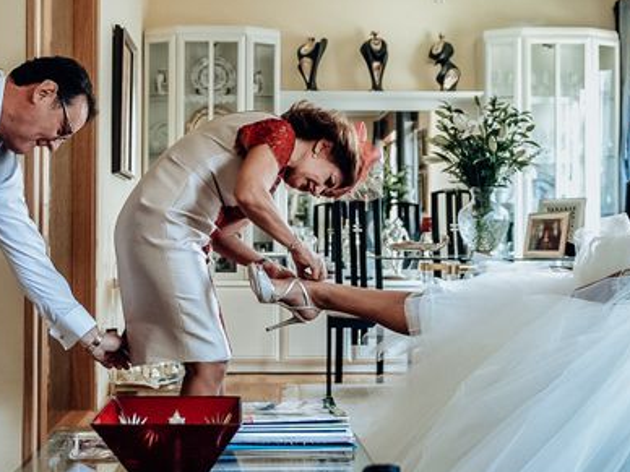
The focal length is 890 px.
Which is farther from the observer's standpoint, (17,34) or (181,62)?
(181,62)

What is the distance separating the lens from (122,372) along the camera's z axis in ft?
15.6

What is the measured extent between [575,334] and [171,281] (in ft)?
3.34

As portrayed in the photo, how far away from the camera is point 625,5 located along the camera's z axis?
19.9 feet

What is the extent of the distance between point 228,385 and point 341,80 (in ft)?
7.76

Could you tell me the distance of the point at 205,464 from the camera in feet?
4.10

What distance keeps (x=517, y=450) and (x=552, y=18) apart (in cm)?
519

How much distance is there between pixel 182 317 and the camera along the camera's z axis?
2.29 meters

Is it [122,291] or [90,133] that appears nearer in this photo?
[122,291]

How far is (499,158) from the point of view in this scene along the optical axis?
3658mm

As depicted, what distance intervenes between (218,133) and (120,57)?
2.40 meters

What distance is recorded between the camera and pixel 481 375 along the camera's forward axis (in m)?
1.80

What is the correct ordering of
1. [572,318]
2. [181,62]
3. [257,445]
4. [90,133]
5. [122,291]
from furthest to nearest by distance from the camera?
1. [181,62]
2. [90,133]
3. [122,291]
4. [572,318]
5. [257,445]

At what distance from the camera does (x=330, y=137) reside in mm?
2349

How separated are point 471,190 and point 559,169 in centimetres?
251

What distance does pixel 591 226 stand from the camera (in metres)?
6.03

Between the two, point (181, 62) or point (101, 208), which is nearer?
point (101, 208)

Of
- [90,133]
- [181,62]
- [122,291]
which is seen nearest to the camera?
[122,291]

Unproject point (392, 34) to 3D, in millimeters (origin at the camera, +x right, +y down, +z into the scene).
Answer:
(534, -1403, 6194)

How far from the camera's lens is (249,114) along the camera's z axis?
240cm

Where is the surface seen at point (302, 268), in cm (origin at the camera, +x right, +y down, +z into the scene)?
(-3, 9, 242)

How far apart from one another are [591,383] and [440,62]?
473 cm

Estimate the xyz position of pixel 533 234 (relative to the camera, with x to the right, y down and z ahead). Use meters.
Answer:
(0.98, -0.01, 4.07)
